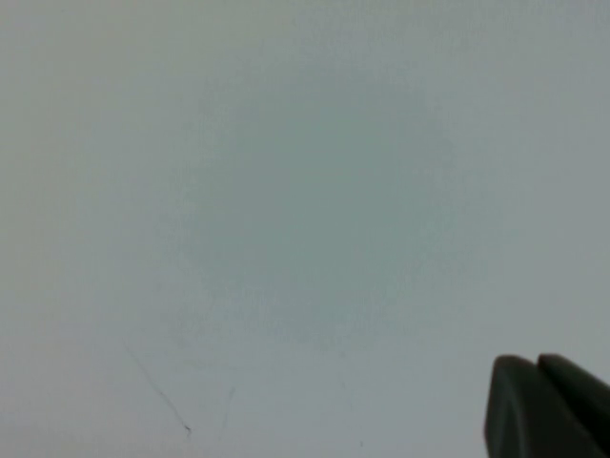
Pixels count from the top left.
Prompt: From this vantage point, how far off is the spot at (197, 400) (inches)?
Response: Its depth is about 21.8 inches.

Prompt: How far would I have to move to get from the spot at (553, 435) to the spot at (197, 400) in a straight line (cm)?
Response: I'd say 50.4 centimetres.

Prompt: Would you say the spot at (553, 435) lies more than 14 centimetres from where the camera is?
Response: No

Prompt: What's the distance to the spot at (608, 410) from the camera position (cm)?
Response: It's about 9.3 centimetres away.

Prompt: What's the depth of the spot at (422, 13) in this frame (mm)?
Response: Close to 425 millimetres.

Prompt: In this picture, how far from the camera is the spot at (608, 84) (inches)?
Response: 16.7 inches, roughly.

